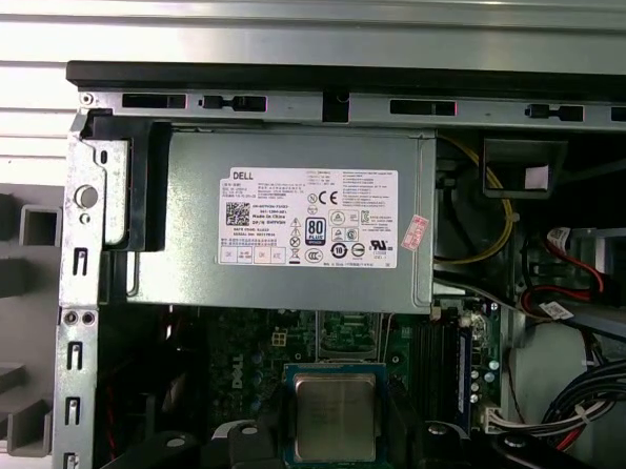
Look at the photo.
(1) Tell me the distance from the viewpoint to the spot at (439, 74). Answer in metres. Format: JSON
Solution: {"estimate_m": 0.167}
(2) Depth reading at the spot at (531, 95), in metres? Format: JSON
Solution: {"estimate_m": 0.169}
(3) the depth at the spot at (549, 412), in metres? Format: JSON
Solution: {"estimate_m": 0.275}
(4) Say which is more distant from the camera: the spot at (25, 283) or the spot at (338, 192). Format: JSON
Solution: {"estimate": "spot at (25, 283)"}
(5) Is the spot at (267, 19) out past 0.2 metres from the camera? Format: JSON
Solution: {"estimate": true}
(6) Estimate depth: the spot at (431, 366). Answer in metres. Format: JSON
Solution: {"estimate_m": 0.316}
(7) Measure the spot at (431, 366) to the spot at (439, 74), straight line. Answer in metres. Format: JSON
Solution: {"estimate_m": 0.226}
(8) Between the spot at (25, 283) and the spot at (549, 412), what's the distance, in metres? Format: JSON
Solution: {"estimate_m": 0.404}
